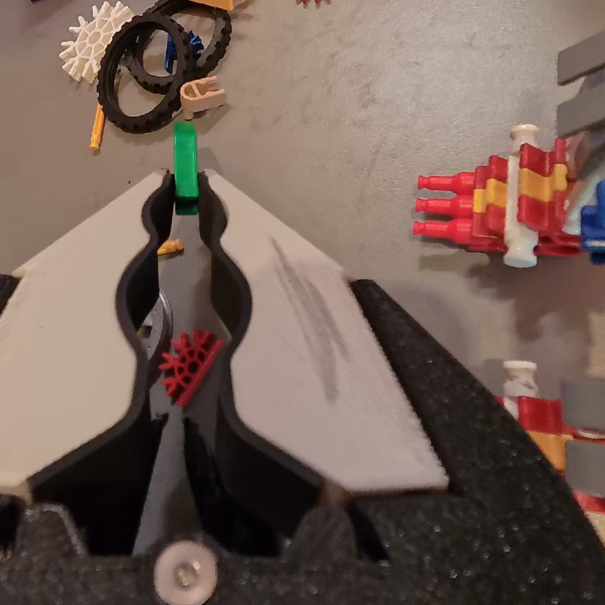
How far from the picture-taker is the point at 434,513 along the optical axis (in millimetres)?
69

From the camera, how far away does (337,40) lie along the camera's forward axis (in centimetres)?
17.4

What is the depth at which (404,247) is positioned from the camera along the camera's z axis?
0.503ft

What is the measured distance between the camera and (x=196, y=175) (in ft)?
0.446

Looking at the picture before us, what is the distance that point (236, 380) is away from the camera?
0.078m

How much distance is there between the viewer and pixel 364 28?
172mm

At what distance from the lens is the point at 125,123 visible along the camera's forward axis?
185 mm

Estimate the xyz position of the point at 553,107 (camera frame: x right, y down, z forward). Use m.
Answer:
(0.063, -0.053, 0.151)

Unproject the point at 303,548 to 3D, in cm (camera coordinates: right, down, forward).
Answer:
(-0.1, 2.5, 6.2)

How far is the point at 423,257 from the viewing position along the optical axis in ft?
0.497

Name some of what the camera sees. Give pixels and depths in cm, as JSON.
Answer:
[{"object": "white snowflake connector", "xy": [94, 40], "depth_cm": 20.4}, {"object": "grey worktop", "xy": [346, 91], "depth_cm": 16.9}, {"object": "tan clip", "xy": [202, 95], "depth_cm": 17.9}]
